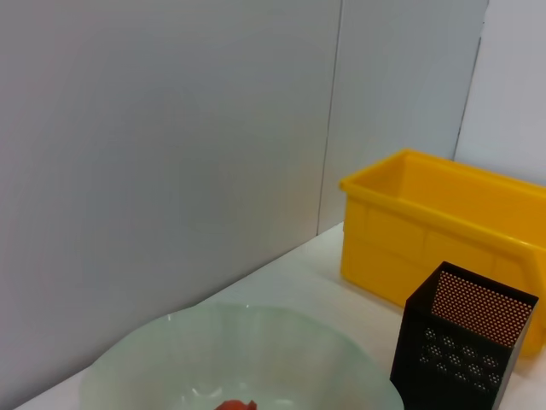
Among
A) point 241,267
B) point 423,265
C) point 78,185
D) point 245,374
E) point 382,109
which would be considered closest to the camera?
point 78,185

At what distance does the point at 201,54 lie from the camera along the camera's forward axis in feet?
1.387

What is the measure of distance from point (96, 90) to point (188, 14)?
96 mm

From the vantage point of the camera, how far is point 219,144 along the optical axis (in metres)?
0.472

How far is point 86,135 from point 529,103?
72.0 centimetres

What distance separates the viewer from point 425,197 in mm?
599

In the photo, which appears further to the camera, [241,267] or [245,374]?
[241,267]

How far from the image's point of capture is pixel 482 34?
840mm

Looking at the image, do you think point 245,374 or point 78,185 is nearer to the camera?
point 78,185

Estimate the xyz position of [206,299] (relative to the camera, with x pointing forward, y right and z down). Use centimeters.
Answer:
(53.0, -6.1, 9.4)

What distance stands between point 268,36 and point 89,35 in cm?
17.9

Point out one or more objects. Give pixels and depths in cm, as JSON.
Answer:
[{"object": "pen holder", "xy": [465, 342], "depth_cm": 34.0}, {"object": "trash can", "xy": [444, 221], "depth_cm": 45.4}, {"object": "plate", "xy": [231, 358], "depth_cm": 42.4}]

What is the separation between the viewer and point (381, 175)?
56.7 cm

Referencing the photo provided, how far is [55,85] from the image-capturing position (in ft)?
1.115

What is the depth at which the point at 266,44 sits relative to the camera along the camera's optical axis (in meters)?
0.475

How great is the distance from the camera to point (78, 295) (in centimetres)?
41.1

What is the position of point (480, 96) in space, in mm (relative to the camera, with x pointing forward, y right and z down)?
(872, 355, -185)

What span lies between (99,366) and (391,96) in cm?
49.5
